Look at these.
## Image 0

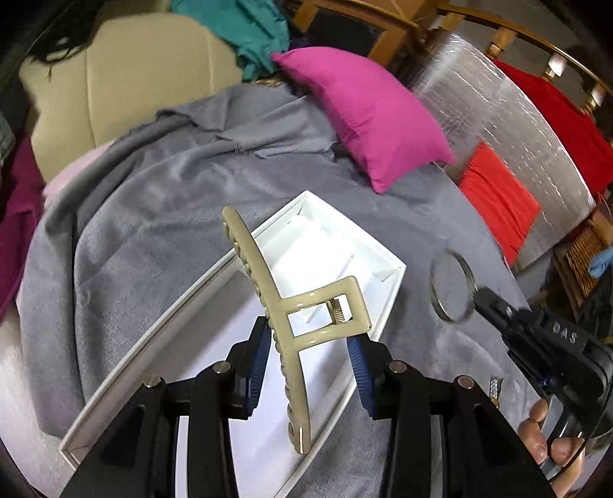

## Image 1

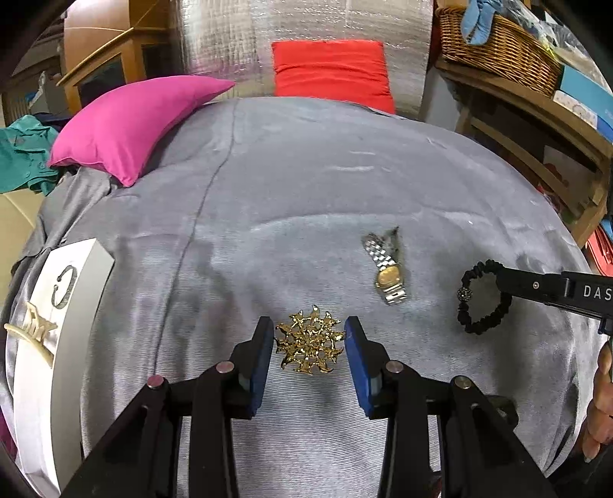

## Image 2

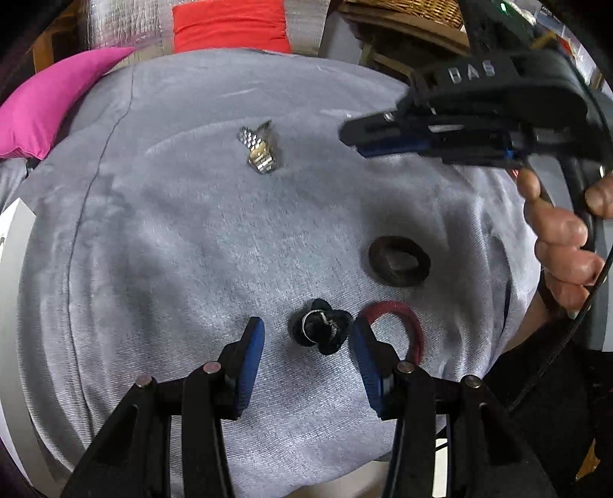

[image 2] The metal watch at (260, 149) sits 20 centimeters from the camera.
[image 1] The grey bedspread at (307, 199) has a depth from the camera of 28 centimeters.
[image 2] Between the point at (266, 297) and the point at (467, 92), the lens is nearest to the point at (467, 92).
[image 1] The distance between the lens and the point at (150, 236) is 24 centimeters.
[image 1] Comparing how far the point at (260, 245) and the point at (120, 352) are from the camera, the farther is the point at (260, 245).
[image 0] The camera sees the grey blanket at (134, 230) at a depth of 18 centimeters.
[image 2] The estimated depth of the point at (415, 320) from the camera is 15 centimeters.
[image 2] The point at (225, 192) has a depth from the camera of 18 centimeters.
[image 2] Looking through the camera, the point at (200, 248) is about 15 centimeters away.
